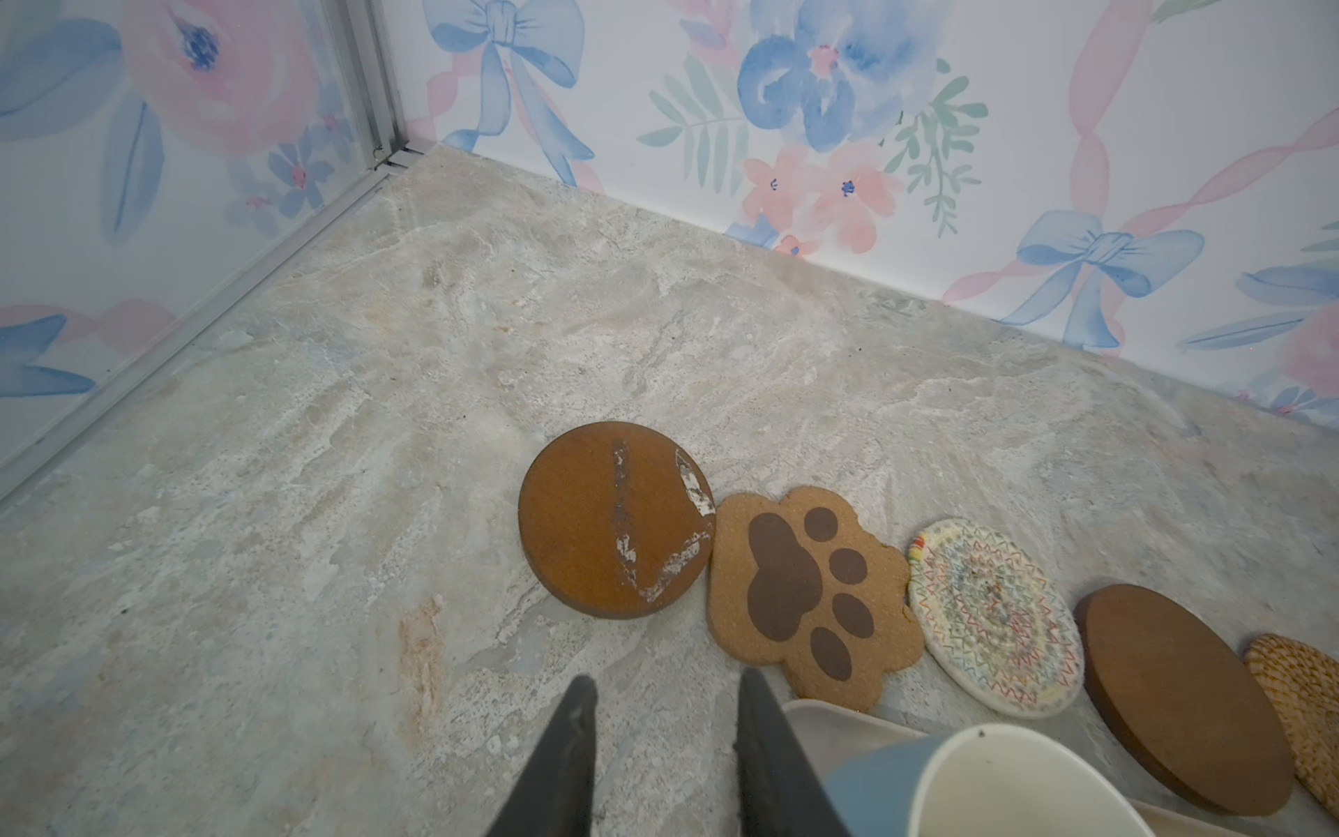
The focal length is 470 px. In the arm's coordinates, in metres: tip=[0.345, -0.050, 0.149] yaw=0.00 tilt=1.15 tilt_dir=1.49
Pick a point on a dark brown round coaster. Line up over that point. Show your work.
Dark brown round coaster: at (616, 507)
Spot straight below the gripper: (595, 772)
Gap right in the picture ≈ 0.002 m
Gap up in the picture ≈ 0.112 m
Picture right, in the arm's axes = (cos(yaw), sin(yaw)) = (cos(0.00), sin(0.00)) = (1.000, 0.000)
Picture up, in the arm's axes = (-sin(yaw), cos(yaw)) = (0.000, 1.000)
Move = gap right × picture right + gap up × picture up = 0.002 × (1.000, 0.000) + 0.112 × (0.000, 1.000) = (0.002, 0.112) m
Goal = tip + move = (0.345, -0.050) + (0.002, 0.112) = (0.347, 0.062) m
Distance to move = √(0.002² + 0.112²) = 0.112 m
Already lined up (within 0.02 m)? 0.112 ≥ 0.02, so no
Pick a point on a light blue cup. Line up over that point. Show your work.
Light blue cup: at (987, 780)
Spot straight below the gripper: (595, 772)
Gap right in the picture ≈ 0.119 m
Gap up in the picture ≈ -0.008 m
Picture right, in the arm's axes = (cos(yaw), sin(yaw)) = (cos(0.00), sin(0.00)) = (1.000, 0.000)
Picture up, in the arm's axes = (-sin(yaw), cos(yaw)) = (0.000, 1.000)
Move = gap right × picture right + gap up × picture up = 0.119 × (1.000, 0.000) + (-0.008) × (0.000, 1.000) = (0.119, -0.008) m
Goal = tip + move = (0.345, -0.050) + (0.119, -0.008) = (0.464, -0.058) m
Distance to move = √(0.119² + (-0.008)²) = 0.119 m
Already lined up (within 0.02 m)? 0.119 ≥ 0.02, so no
